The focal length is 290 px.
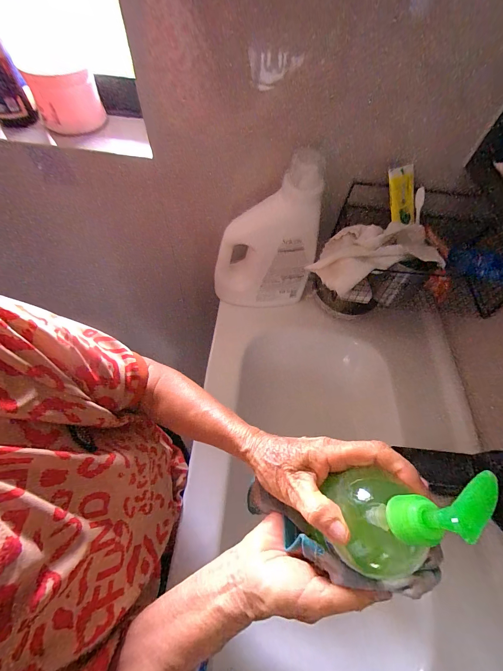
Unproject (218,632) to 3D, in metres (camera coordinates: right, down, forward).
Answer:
(-0.026, 0.236, 0.227)

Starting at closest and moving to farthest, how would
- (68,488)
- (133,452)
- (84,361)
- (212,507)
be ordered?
1. (68,488)
2. (84,361)
3. (133,452)
4. (212,507)

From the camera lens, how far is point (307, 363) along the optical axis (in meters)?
0.597

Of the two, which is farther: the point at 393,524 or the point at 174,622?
the point at 174,622

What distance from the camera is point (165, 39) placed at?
1.035ft

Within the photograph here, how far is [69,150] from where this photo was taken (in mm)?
476

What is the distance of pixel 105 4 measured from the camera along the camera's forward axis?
354 millimetres

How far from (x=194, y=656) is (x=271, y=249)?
1.588 ft

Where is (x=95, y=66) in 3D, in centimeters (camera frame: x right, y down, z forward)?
(-26.6, -46.0, 48.8)

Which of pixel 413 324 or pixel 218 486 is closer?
pixel 218 486

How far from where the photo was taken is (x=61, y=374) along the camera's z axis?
238mm

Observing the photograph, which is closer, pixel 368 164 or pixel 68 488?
pixel 68 488

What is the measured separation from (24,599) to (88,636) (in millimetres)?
84

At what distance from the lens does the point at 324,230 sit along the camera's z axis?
554mm

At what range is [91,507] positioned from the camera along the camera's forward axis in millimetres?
254

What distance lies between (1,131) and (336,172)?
576 mm

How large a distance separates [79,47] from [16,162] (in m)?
0.212

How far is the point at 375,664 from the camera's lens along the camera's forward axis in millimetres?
359

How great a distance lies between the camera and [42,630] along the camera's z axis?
0.189 meters

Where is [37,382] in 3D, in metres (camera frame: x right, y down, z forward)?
(-0.166, 0.037, 0.221)

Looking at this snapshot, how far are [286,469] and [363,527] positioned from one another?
2.66 inches

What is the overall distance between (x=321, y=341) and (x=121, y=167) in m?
0.483

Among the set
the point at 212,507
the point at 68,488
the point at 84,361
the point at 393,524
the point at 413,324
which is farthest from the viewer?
the point at 413,324
